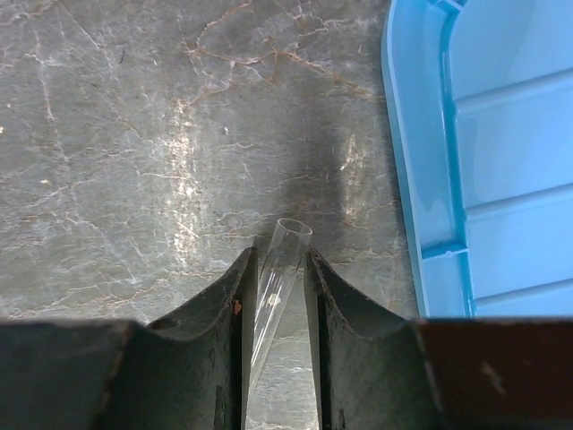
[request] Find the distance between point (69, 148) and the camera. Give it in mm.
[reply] 145 millimeters
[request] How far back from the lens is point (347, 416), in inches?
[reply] 2.7 inches
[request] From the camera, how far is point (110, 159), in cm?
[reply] 14.5 centimeters
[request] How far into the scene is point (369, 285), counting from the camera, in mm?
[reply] 158 millimeters
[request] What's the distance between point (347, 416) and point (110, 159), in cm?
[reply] 13.1 centimeters
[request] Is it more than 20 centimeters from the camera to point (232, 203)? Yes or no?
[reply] No
